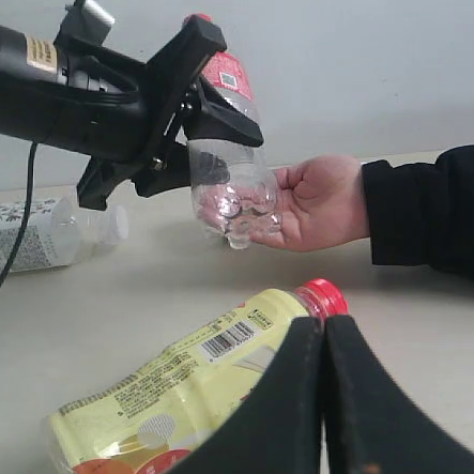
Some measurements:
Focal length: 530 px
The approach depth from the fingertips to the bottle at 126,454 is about 7.0 cm.
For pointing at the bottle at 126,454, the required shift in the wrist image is down.
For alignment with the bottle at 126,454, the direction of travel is left.
